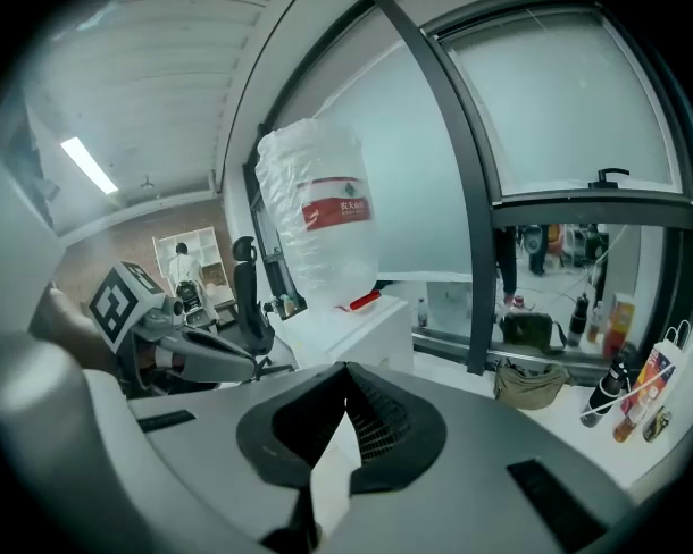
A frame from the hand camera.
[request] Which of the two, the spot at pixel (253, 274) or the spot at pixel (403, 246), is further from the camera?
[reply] spot at pixel (253, 274)
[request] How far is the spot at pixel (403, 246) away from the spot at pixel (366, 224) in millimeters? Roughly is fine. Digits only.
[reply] 523
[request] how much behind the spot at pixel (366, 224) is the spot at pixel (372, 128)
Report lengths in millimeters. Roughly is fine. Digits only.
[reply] 354
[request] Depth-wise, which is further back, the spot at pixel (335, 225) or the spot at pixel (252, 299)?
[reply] spot at pixel (252, 299)
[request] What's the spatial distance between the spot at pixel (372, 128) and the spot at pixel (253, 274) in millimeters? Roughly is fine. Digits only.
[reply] 1178
